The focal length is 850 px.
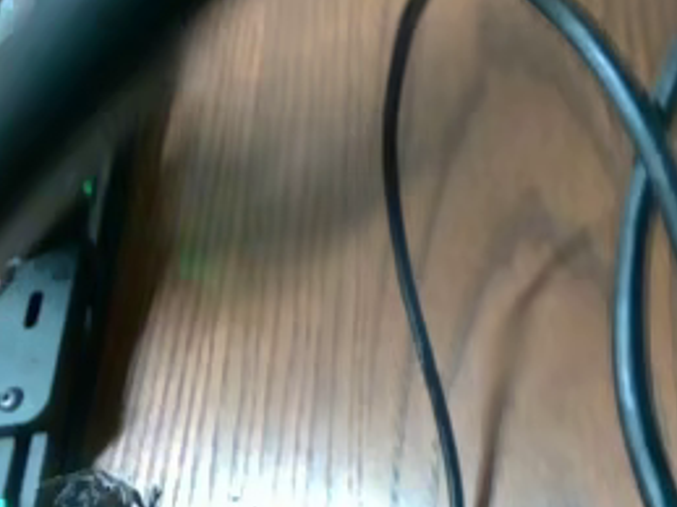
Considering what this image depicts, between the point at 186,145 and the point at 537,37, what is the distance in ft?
0.525

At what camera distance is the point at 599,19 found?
34.0cm

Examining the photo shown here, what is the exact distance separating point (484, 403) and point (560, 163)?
97 mm

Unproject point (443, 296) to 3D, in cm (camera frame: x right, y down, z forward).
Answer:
(3.8, 1.5, 30.2)

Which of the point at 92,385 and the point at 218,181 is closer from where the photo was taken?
the point at 92,385

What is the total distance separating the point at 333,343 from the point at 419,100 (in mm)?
112

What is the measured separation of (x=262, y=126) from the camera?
375 millimetres

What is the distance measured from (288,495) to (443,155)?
5.53 inches

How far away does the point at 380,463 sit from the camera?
0.918 ft

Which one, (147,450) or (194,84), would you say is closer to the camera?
(147,450)

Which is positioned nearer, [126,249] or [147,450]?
[147,450]

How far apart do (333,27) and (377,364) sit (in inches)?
6.77

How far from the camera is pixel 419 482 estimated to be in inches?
10.71

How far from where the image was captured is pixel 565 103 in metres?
0.326

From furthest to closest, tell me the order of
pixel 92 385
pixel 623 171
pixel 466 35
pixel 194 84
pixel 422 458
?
pixel 194 84, pixel 466 35, pixel 92 385, pixel 623 171, pixel 422 458

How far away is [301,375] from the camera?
1.005 feet

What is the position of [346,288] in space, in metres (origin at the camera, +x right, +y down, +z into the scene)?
(0.004, 0.013, 0.319)

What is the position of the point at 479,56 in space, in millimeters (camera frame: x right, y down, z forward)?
(60, -83, 353)

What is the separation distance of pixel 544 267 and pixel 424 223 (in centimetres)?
5.1

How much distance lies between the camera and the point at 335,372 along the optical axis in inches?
11.90

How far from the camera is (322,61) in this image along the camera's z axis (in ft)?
1.256

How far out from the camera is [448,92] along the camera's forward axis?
0.348 meters

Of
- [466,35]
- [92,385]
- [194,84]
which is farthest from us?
[194,84]
